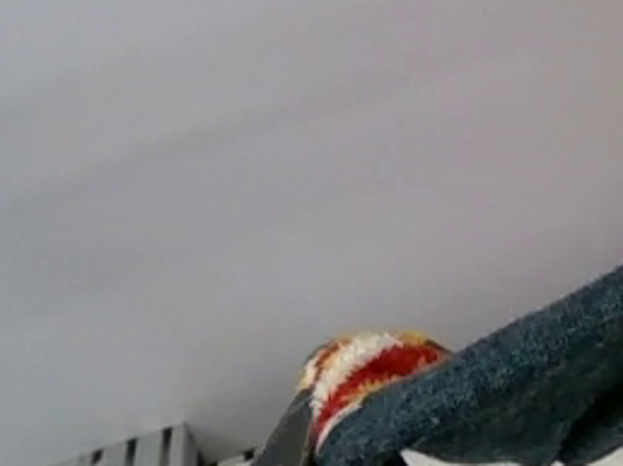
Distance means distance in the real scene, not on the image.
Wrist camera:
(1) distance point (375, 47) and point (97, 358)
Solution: 31.2 centimeters
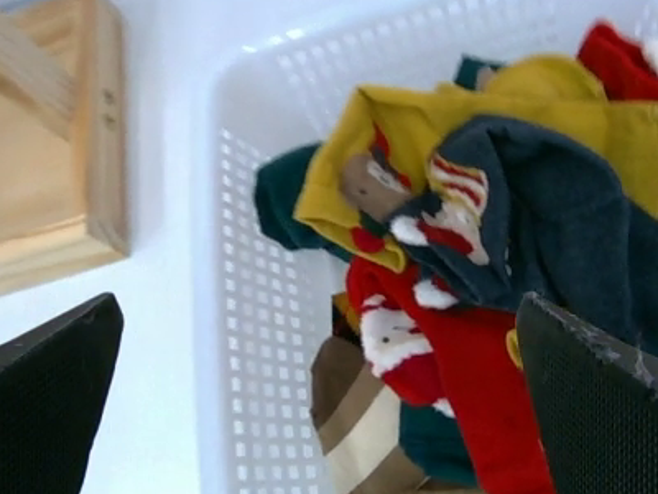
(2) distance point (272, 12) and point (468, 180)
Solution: 29.1 centimeters
